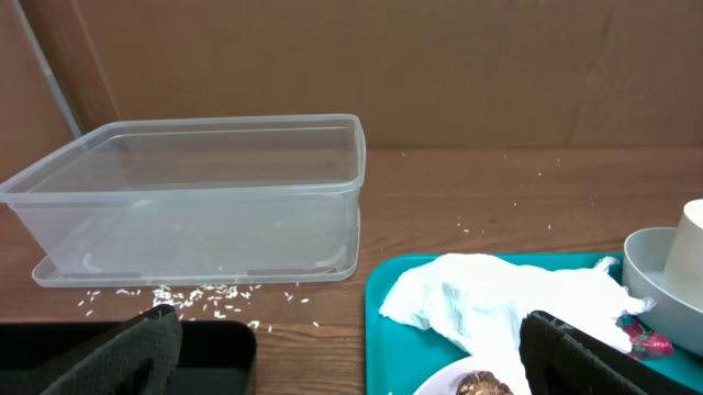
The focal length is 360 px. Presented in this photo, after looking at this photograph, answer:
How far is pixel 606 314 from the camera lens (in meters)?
0.252

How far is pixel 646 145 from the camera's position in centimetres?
58.7

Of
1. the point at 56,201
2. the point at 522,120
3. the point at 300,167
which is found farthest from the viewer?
the point at 522,120

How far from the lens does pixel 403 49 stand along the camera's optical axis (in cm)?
53.2

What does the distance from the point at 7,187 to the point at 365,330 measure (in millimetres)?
313

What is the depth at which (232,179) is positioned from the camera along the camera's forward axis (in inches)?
18.61

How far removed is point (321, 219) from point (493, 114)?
0.399 meters

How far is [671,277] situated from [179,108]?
26.45 inches

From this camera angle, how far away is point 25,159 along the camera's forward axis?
55.9 cm

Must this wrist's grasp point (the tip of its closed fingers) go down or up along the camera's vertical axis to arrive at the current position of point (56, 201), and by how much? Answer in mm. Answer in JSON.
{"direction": "up", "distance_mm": 32}

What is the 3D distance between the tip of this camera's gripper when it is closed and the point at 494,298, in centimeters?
19.7

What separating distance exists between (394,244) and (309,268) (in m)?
0.100

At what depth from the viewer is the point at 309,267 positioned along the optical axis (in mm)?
342

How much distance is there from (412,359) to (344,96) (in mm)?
426

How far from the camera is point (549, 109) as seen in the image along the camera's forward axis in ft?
1.856

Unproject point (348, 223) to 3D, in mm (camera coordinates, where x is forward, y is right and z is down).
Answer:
(314, -4, 22)

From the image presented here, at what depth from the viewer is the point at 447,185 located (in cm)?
49.5

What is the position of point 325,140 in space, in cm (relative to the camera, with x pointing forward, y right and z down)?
(43.8, -3.4, -7.1)

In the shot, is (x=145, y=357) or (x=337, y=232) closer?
(x=145, y=357)

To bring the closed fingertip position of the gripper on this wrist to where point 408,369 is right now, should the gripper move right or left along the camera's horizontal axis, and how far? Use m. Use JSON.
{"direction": "right", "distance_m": 0.040}

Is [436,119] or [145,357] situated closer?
[145,357]

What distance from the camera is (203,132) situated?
1.440 feet

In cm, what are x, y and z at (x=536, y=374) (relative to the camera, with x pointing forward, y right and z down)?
(8.8, 4.5, 4.4)

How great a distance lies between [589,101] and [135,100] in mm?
742

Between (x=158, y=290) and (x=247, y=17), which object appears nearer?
(x=158, y=290)

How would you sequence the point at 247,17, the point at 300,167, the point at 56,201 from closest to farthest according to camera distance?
the point at 56,201 < the point at 300,167 < the point at 247,17

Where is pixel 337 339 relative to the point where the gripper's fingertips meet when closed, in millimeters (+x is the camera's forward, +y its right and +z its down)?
(189, -12, 79)
